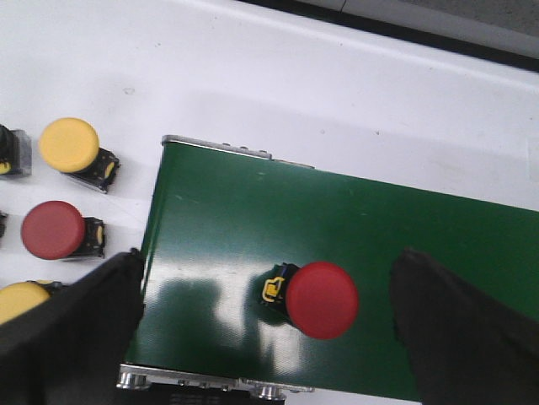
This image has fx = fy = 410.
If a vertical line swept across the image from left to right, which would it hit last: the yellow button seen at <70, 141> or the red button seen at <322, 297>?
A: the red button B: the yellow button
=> A
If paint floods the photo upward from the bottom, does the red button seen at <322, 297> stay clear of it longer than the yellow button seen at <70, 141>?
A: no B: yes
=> A
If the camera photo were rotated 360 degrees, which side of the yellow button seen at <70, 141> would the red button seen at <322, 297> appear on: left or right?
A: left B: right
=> B
